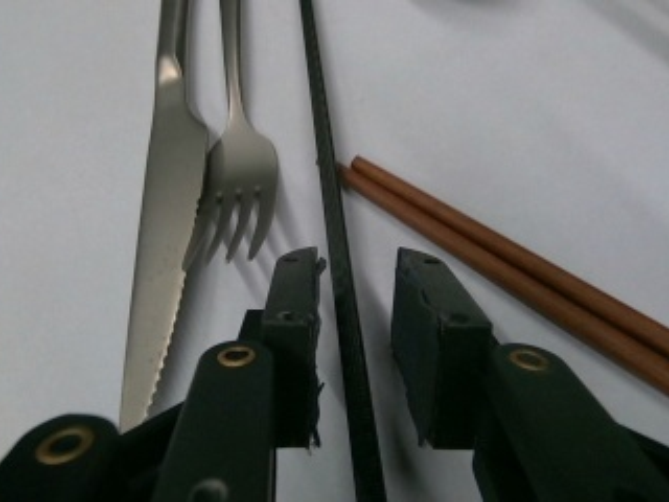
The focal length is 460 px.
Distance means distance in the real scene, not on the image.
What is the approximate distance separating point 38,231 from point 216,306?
6.5cm

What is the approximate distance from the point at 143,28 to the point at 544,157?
0.15 metres

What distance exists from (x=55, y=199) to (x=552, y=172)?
152 millimetres

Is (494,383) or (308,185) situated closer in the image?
(494,383)

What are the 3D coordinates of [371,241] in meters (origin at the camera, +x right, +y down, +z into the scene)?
(0.010, -0.003, 0.127)

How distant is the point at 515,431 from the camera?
56 millimetres

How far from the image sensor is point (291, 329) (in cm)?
7.1

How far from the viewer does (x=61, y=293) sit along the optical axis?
0.417ft

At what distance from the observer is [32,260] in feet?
0.43

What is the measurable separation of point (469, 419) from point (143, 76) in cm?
15.5

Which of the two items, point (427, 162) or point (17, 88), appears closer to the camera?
point (427, 162)

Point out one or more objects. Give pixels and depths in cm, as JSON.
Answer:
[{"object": "black chopstick", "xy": [329, 210], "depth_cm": 12.9}]

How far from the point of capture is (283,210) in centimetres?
13.3

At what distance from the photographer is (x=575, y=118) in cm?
13.8

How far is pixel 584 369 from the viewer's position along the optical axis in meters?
0.11

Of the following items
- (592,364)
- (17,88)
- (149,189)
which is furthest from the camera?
(17,88)

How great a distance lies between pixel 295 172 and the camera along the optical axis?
5.44 inches

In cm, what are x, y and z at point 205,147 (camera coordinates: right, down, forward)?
(-4.0, -3.2, 13.8)
